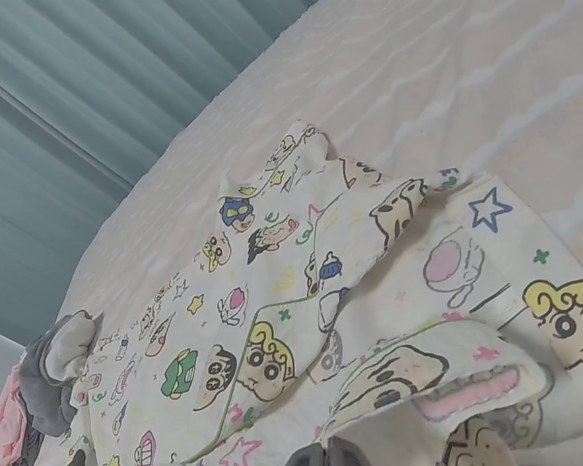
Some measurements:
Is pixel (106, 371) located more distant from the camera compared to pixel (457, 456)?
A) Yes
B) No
A
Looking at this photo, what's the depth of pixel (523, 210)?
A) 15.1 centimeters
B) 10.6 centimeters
A
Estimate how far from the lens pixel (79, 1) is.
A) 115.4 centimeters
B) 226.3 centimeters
A
